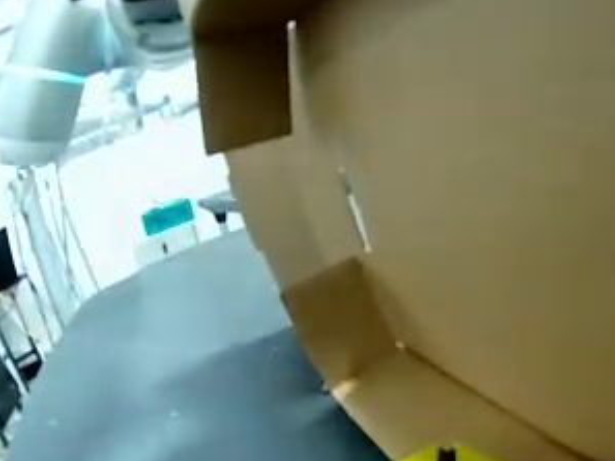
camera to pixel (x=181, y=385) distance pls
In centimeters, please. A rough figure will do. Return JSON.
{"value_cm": 21}
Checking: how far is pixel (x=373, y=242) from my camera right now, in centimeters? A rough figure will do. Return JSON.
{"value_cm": 15}
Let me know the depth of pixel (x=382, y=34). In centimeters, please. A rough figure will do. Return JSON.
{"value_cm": 10}
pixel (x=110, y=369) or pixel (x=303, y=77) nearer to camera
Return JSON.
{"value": "pixel (x=303, y=77)"}
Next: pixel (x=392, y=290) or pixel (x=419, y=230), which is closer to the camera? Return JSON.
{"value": "pixel (x=419, y=230)"}
